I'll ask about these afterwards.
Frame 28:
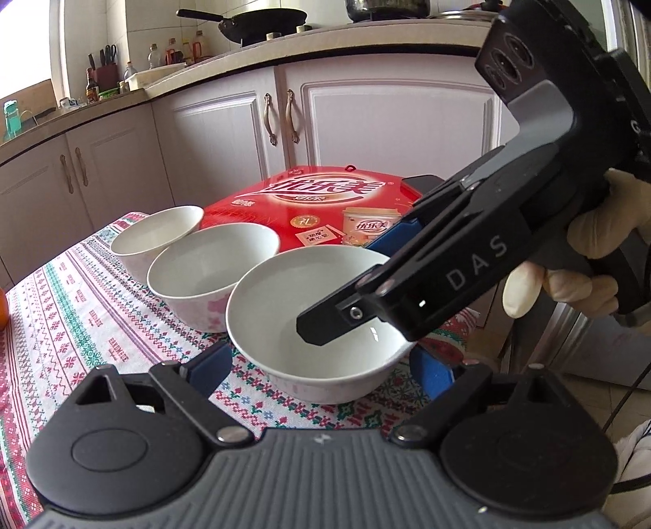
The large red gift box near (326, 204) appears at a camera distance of 45.1 cm.
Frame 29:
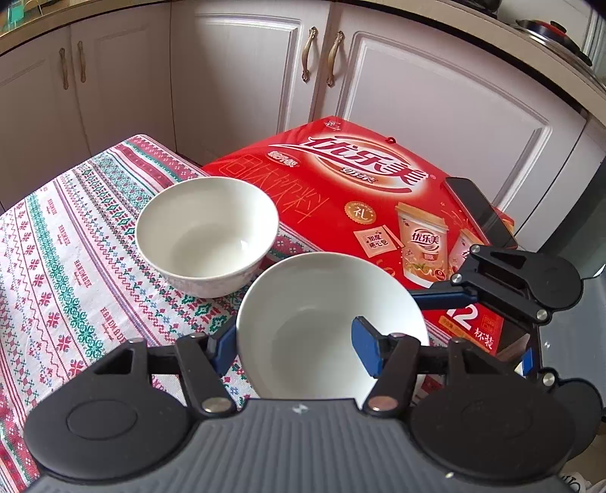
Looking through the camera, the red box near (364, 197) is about 35.7 cm away.
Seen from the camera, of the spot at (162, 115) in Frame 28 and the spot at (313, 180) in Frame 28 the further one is the spot at (162, 115) in Frame 28.
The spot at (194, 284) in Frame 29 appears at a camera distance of 17.5 cm.
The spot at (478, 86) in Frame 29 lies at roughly 39.5 cm from the camera.
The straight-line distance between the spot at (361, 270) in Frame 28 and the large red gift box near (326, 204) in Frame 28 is 27.1 cm.
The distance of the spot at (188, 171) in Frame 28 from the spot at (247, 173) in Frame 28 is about 32.0 cm.
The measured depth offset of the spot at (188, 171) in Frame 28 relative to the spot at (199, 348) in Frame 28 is 79.6 cm.
